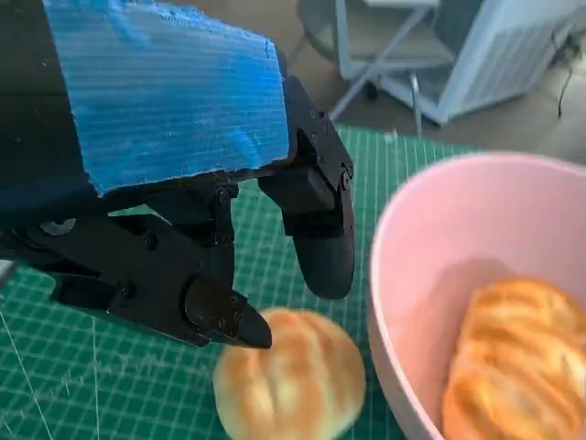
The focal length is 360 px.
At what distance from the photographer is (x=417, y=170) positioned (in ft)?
1.13

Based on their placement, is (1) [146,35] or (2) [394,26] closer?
(1) [146,35]

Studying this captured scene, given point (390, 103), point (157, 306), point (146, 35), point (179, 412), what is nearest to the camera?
point (146, 35)

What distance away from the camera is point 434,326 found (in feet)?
0.75

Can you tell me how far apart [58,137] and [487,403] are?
19.0 centimetres

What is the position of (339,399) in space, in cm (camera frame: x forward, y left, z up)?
(17.1, -2.3, -8.5)

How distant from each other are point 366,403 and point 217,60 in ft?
0.66

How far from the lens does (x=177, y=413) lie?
19.4cm

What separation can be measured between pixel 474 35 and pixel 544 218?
1.35 meters

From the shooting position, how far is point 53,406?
0.19 meters

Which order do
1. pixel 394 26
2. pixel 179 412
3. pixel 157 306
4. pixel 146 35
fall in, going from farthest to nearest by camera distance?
pixel 394 26 → pixel 179 412 → pixel 157 306 → pixel 146 35

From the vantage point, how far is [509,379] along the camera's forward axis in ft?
0.55

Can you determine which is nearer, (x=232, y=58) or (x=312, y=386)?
(x=232, y=58)

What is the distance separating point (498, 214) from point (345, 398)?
0.502ft

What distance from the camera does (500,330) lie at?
0.19m

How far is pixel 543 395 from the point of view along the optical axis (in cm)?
16.1

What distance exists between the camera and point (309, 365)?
0.570 feet

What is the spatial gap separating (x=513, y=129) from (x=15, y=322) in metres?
1.79

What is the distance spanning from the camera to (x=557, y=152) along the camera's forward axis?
1.46m

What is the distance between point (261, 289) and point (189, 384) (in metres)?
0.07

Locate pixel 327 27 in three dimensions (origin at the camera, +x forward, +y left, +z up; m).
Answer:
(1.058, -0.105, 0.575)

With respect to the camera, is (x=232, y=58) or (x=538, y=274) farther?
(x=538, y=274)

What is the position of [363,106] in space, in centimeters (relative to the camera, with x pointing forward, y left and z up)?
(153.9, -30.6, 49.5)
